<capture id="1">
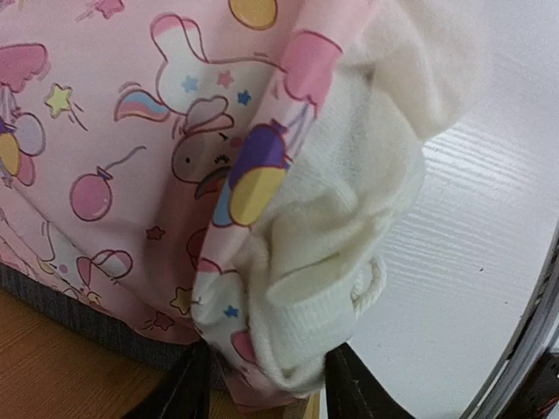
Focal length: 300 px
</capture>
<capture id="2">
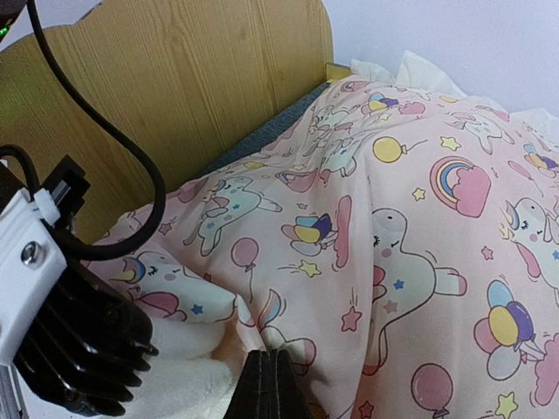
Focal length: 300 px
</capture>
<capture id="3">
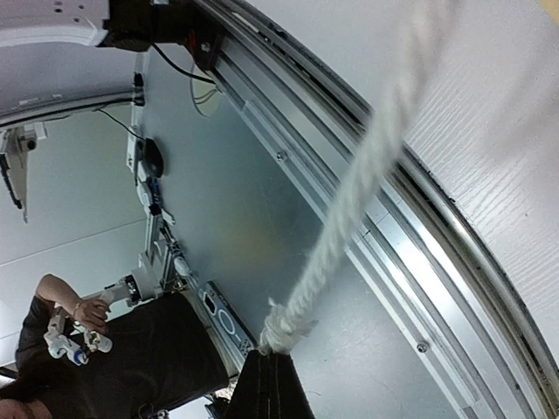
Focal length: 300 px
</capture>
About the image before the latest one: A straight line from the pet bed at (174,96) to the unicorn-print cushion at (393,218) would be 19.6 cm long.
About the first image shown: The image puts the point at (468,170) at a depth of 18.0 cm.
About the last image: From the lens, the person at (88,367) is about 63.2 cm away.
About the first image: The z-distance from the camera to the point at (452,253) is 18.9 cm.
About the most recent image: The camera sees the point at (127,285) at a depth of 87.3 cm.
